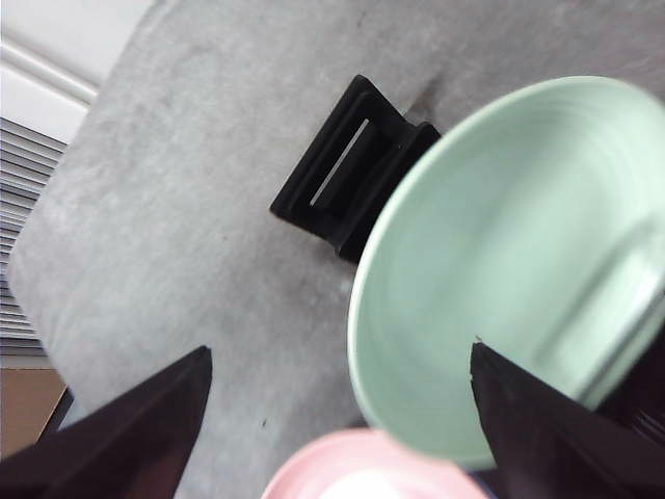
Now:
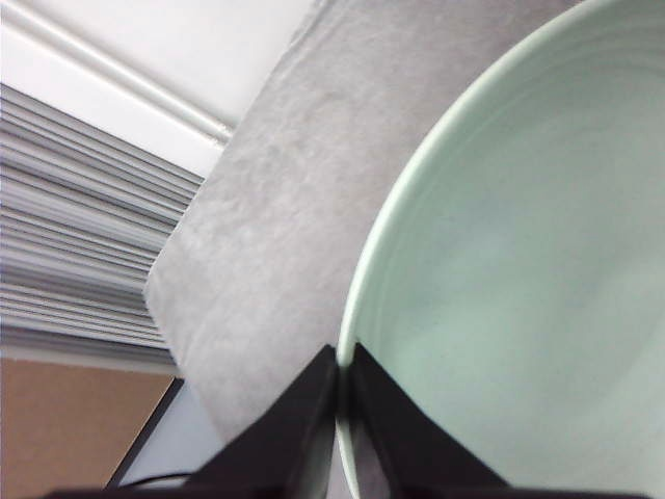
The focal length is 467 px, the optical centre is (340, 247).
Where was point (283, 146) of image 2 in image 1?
[149, 104]
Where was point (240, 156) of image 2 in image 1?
[105, 117]
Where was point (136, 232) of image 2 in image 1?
[5, 212]
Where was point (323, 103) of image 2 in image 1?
[190, 57]
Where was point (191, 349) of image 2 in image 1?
[58, 332]
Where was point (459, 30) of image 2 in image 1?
out of view
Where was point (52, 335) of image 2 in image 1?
out of view
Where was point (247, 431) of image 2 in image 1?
on the gripper
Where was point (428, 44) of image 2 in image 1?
out of view
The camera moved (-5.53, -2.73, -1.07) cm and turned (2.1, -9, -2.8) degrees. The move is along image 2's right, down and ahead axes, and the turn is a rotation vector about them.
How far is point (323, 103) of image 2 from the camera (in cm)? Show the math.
Match in image 1: (190, 57)
Lens distortion: small
Corrected for the turn = (190, 57) rotated by (-2.1, 9, 2.8) degrees = (278, 78)
Parallax in x = 278 − 323 = -45 px
Pixels from centre = 278 − 340 = -62 px
Depth = (focal length × move right − pixels from centre × move ahead) ÷ parallax = (467 × (-5.53) − (-62) × (-1.07)) ÷ (-45) = (-2582.51 − 66.34) ÷ (-45) = -2648.85 ÷ (-45) = 58.9 cm
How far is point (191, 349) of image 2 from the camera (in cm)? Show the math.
Match in image 1: (58, 332)
Lens distortion: small
Corrected for the turn = (58, 332) rotated by (-2.1, 9, 2.8) degrees = (145, 331)
Parallax in x = 145 − 191 = -46 px
Pixels from centre = 145 − 340 = -195 px
Depth = (focal length × move right − pixels from centre × move ahead) ÷ parallax = (467 × (-5.53) − (-195) × (-1.07)) ÷ (-46) = (-2582.51 − 208.65) ÷ (-46) = -2791.16 ÷ (-46) = 60.7 cm
